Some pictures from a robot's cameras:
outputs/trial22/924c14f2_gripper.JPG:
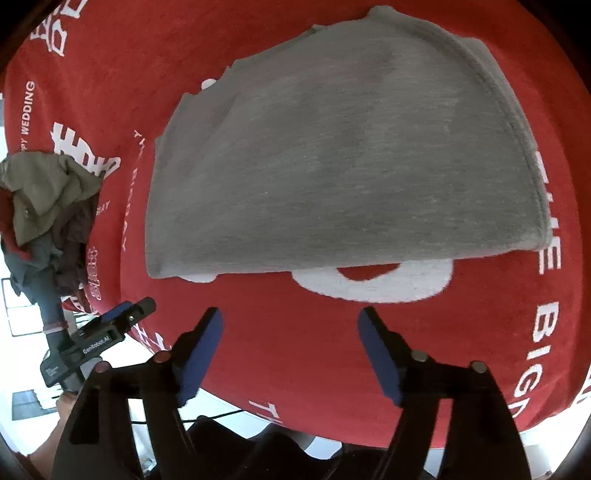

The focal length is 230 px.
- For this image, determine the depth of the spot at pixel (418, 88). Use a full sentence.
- Judging by eye, the spot at pixel (418, 88) is 121 millimeters from the camera.
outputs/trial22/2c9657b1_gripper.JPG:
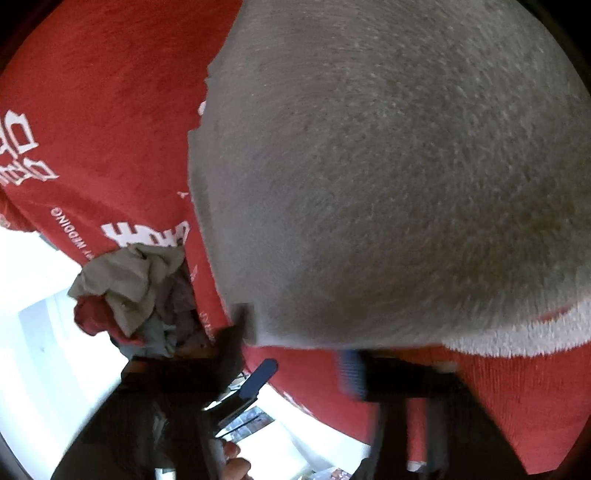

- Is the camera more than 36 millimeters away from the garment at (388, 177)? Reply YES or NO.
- YES
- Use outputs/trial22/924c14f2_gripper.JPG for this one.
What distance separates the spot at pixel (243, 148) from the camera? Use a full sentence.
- The spot at pixel (243, 148) is at a depth of 184 millimeters.
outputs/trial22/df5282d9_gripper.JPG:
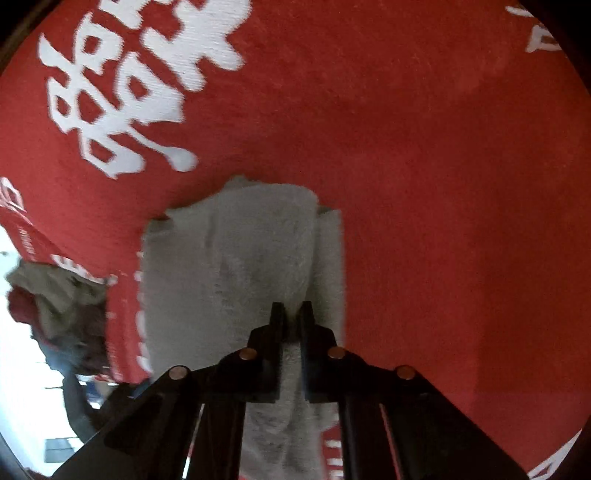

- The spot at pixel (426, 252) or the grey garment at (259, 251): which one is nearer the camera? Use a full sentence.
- Weighing the spot at pixel (426, 252) against the grey garment at (259, 251) for camera distance, the nearer is the spot at pixel (426, 252).
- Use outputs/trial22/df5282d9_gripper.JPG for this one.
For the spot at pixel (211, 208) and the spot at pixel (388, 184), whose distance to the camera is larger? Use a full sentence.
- When the spot at pixel (211, 208) and the spot at pixel (388, 184) are compared by camera distance, the farther is the spot at pixel (211, 208).
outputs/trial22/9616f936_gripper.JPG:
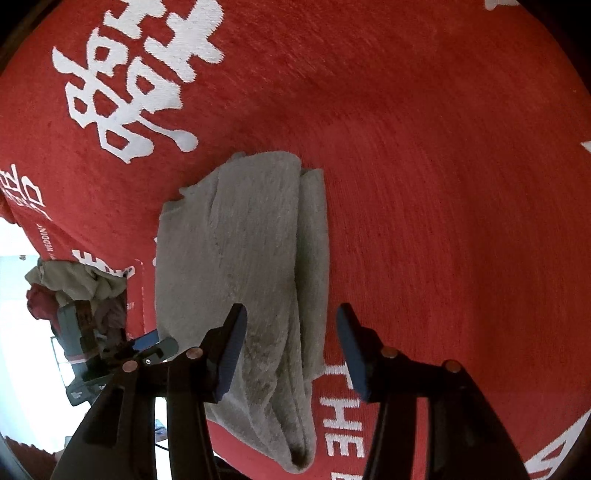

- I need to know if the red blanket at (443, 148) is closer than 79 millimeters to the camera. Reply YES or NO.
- NO
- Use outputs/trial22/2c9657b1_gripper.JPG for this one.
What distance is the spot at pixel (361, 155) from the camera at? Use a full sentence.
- The picture puts the spot at pixel (361, 155) at a depth of 68 millimeters.
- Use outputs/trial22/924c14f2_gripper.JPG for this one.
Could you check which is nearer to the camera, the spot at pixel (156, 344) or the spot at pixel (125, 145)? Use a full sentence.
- Between the spot at pixel (156, 344) and the spot at pixel (125, 145), the one that comes first in depth is the spot at pixel (156, 344).
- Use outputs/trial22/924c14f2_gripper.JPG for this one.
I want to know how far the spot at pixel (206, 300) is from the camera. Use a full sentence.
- The picture puts the spot at pixel (206, 300) at a depth of 241 millimeters.
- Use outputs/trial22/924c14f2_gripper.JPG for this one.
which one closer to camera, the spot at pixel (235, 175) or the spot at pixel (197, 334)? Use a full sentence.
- Between the spot at pixel (235, 175) and the spot at pixel (197, 334), the lens is nearest to the spot at pixel (197, 334).
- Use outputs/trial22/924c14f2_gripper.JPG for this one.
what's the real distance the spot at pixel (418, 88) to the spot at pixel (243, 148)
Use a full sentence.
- The spot at pixel (243, 148) lies at a distance from the spot at pixel (418, 88) of about 159 millimeters.
